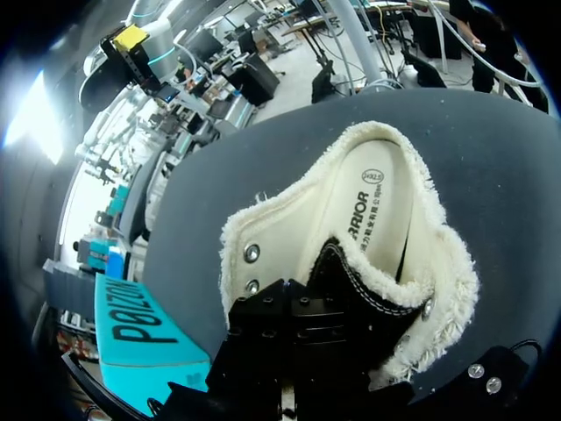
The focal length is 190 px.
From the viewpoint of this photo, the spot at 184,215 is 34 cm away.
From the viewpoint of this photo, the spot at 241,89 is 172 cm away.
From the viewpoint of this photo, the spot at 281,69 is 215 cm away.
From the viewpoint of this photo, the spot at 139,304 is 25 cm away.
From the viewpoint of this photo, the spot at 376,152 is 12 cm away.
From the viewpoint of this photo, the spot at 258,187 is 23 cm away.
